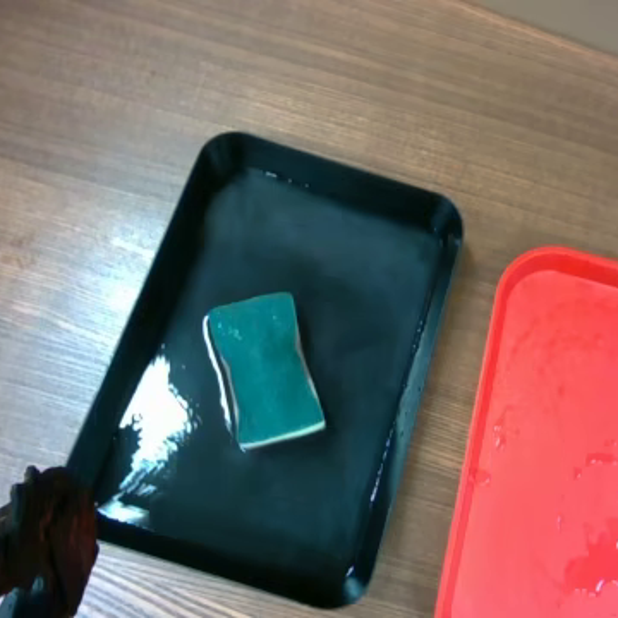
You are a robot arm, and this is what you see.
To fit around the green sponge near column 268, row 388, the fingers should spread 0.05 metres.
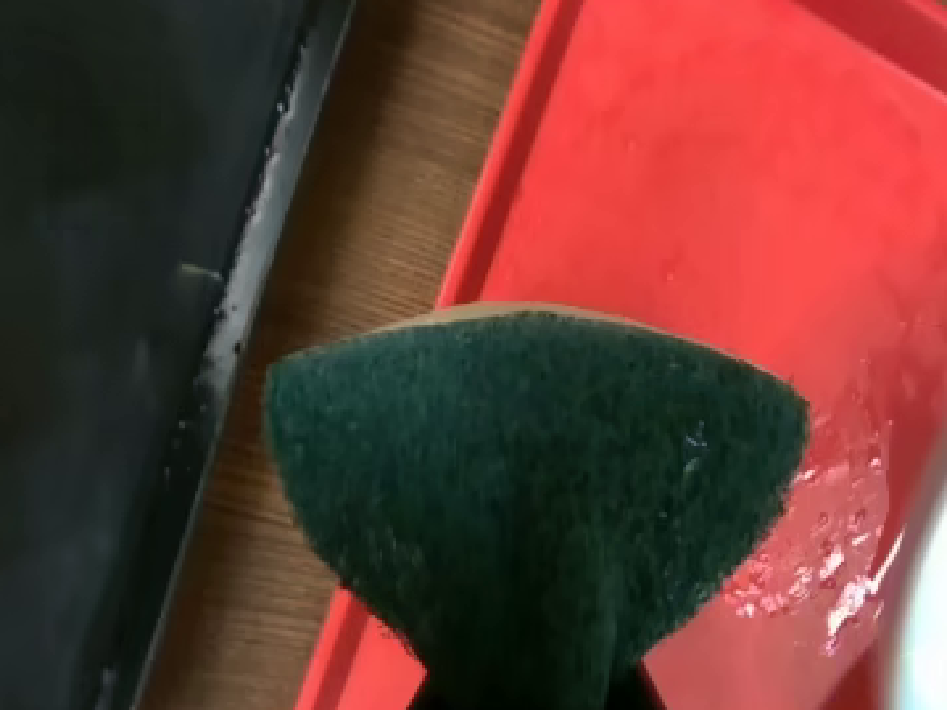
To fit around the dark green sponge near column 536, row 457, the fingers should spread 0.04 metres.
